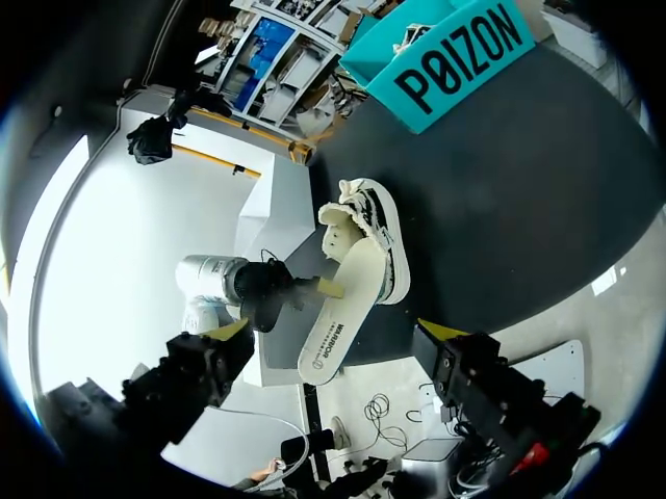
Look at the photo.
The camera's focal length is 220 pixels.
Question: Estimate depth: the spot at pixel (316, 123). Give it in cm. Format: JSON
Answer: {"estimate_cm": 235}

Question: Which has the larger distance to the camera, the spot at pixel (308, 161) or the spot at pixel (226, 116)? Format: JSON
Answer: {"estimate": "spot at pixel (226, 116)"}

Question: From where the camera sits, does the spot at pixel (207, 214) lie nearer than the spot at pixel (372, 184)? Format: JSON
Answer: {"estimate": false}

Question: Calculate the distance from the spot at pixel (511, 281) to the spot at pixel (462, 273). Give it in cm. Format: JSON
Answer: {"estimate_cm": 8}

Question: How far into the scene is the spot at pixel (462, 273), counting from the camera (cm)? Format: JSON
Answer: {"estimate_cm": 27}

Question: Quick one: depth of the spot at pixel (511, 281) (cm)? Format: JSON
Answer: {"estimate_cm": 21}

